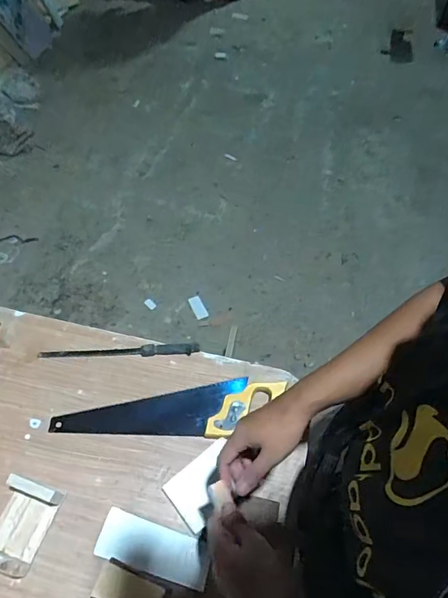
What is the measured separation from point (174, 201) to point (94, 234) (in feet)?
1.380

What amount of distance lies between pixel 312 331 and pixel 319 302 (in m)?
0.149

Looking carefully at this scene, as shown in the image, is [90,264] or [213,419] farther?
[90,264]

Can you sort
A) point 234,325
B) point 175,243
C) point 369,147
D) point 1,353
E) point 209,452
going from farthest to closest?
point 369,147, point 175,243, point 234,325, point 1,353, point 209,452

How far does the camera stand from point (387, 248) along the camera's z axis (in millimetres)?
2006

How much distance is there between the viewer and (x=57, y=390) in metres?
0.771

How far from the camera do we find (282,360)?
163.1cm

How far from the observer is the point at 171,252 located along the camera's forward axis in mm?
1897

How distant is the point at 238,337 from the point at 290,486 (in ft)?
3.148

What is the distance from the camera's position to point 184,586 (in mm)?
613

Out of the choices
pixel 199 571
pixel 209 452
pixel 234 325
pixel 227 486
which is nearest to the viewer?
pixel 227 486

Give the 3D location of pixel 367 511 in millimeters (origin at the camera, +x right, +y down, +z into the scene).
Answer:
(125, 185, 371)

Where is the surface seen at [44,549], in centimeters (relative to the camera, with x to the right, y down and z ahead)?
(-26.7, 37.3, 63.5)

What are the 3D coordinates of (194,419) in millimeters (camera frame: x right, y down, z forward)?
(-52, 211, 751)

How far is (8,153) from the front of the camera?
85.36 inches

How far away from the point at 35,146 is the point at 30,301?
0.956 metres

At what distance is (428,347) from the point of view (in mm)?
412

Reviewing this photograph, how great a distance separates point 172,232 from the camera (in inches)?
77.49

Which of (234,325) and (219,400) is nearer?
(219,400)

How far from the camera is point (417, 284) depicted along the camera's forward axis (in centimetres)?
174.4

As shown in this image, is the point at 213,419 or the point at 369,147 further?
the point at 369,147

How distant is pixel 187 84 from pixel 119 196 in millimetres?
979

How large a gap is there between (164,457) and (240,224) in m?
1.474
